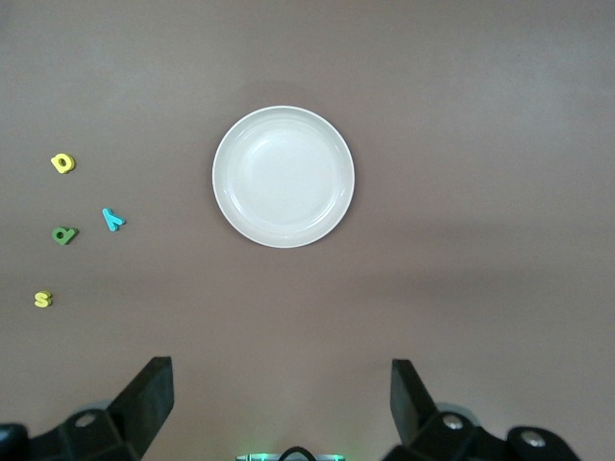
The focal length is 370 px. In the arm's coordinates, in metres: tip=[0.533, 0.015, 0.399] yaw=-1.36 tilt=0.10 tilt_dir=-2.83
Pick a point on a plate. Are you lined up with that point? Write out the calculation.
Plate: pixel (282, 175)
Spot straight below the gripper: (296, 214)
Gap right in the picture ~ -0.019 m
Gap up in the picture ~ 0.057 m
Picture right, in the arm's axes = (cos(yaw), sin(yaw)) = (cos(-1.36), sin(-1.36)) = (0.209, -0.978)
Picture up, in the arm's axes = (-sin(yaw), cos(yaw)) = (0.978, 0.209)
Move = gap right * picture right + gap up * picture up = -0.019 * (0.209, -0.978) + 0.057 * (0.978, 0.209) = (0.052, 0.030) m
Target = tip + move = (0.533, 0.015) + (0.052, 0.030) = (0.585, 0.045) m
Distance to move = sqrt(0.052**2 + 0.030**2) = 0.060 m
Lined up (within 0.02 m)? 0.060 >= 0.02, so no
